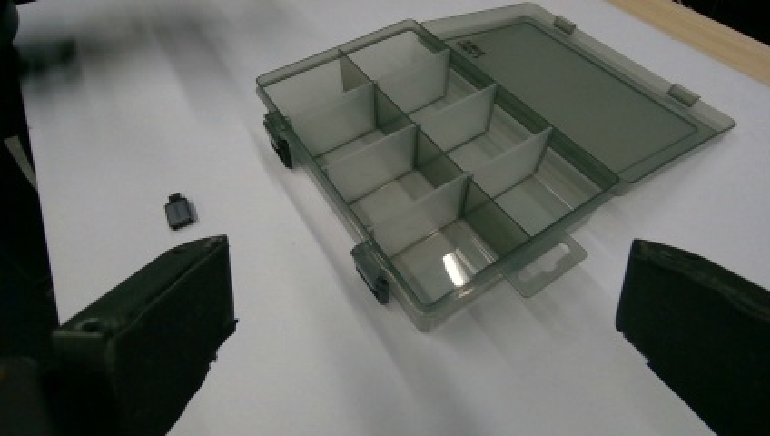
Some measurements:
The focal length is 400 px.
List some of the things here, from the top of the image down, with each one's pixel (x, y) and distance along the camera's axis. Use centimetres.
clear plastic compartment box: [460, 157]; 27.3 cm
small black USB adapter: [178, 211]; 25.0 cm

